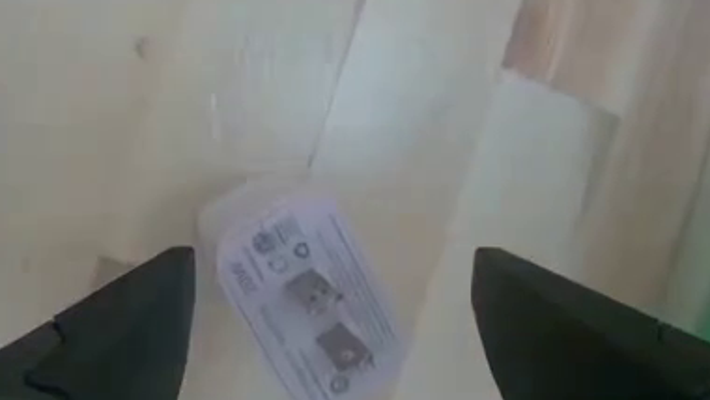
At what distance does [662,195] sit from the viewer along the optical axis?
0.643ft

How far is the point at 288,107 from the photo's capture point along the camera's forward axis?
15.1 centimetres

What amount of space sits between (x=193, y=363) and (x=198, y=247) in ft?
0.096

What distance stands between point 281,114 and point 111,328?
0.088m

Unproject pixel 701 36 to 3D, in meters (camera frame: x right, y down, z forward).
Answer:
(0.104, -0.050, 0.195)

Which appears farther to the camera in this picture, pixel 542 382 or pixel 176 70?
pixel 176 70

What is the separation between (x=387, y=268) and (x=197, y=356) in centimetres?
5.4

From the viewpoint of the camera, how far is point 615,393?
0.245ft

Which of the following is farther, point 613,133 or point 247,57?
point 613,133

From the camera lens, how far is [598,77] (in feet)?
0.600

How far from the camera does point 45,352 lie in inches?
2.51

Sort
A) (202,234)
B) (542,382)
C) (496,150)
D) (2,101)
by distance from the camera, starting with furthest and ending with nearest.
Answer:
(496,150)
(202,234)
(2,101)
(542,382)

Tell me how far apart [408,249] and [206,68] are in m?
0.072

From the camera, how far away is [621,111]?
0.187m

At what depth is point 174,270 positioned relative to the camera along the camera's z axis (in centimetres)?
9.1

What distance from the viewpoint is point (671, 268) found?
20.1cm

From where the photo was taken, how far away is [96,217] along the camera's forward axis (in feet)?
0.451

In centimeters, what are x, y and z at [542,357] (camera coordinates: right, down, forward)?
(2.6, 2.2, 8.9)

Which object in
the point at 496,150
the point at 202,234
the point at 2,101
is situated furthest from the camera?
the point at 496,150

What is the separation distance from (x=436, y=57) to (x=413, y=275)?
0.059 meters

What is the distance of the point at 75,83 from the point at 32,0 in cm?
2.0

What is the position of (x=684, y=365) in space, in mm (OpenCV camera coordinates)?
(35, 17, 70)
